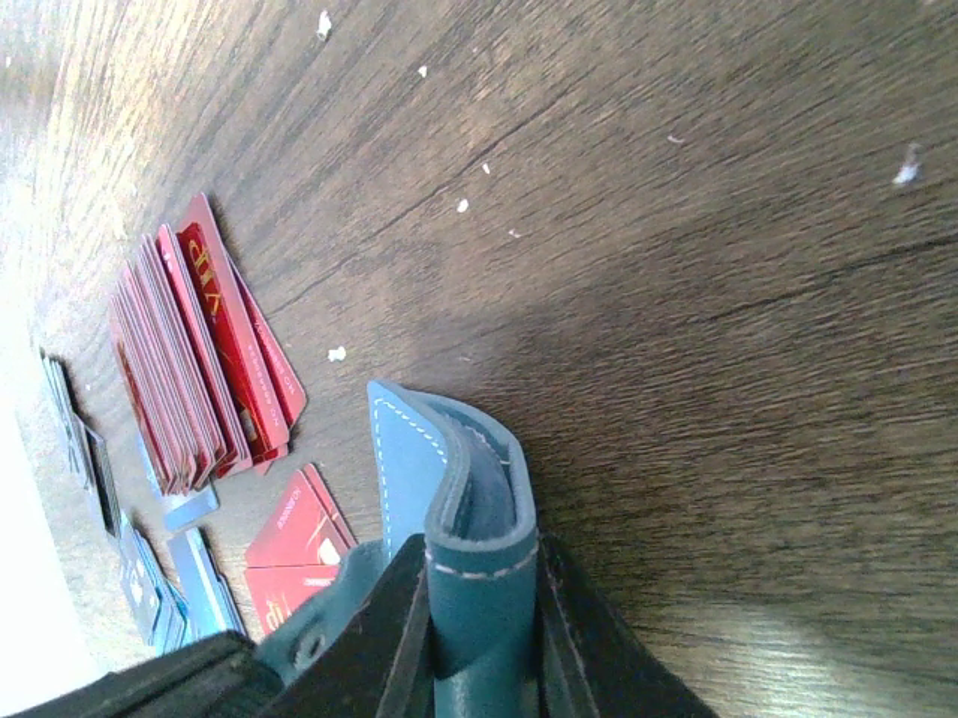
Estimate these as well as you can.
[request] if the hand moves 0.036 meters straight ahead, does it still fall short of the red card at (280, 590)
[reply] yes
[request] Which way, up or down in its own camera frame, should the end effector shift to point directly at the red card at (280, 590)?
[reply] down
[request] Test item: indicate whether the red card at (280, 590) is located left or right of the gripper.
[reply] left
